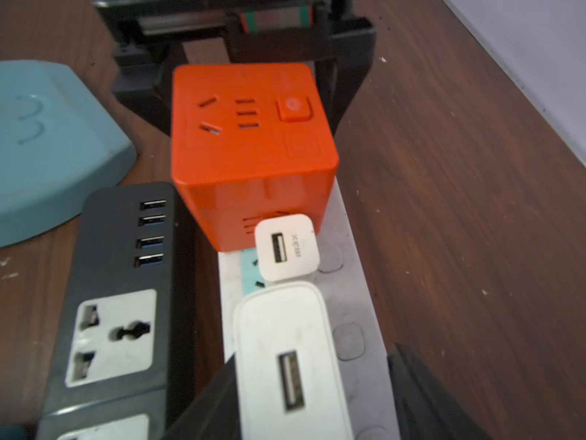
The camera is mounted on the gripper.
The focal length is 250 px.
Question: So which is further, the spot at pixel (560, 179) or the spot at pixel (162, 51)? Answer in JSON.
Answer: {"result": "spot at pixel (560, 179)"}

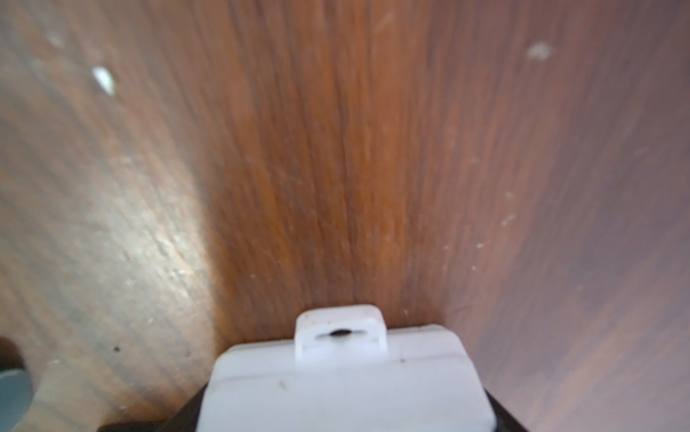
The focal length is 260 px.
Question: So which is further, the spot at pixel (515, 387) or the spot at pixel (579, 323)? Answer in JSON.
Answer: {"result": "spot at pixel (515, 387)"}

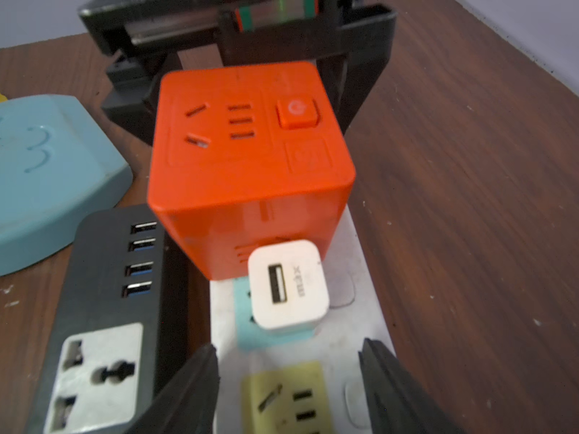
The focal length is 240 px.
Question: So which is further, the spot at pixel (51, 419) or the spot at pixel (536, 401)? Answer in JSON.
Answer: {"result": "spot at pixel (536, 401)"}

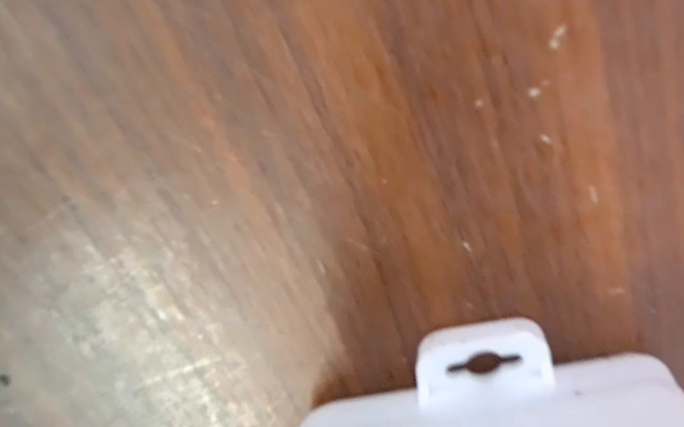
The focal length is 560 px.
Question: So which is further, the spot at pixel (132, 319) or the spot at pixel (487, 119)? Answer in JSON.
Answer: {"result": "spot at pixel (132, 319)"}

